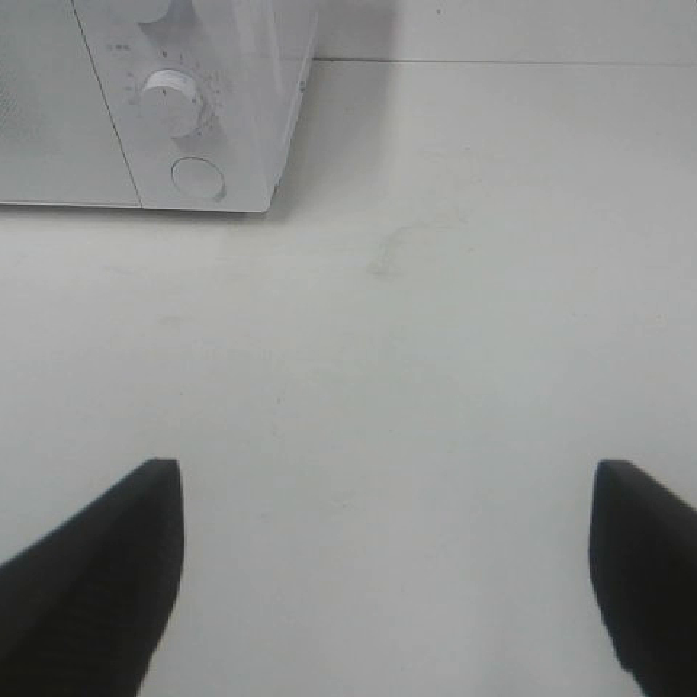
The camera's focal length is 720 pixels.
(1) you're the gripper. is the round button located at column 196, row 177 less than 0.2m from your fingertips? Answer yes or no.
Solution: no
